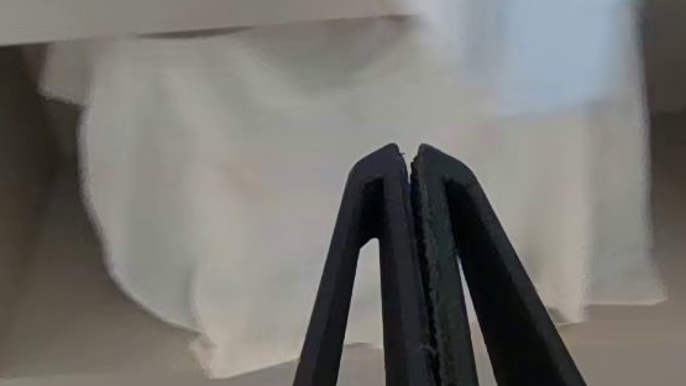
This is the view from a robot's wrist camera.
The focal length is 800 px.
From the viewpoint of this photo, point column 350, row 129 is 71 centimeters away.
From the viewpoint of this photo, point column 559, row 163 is 73 centimeters away.
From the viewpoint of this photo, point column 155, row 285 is 81 centimeters away.
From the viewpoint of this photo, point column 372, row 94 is 69 centimeters away.
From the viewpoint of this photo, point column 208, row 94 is 69 centimeters away.
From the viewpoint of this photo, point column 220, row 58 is 67 centimeters away.
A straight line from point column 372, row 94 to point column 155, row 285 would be 30 centimeters long.
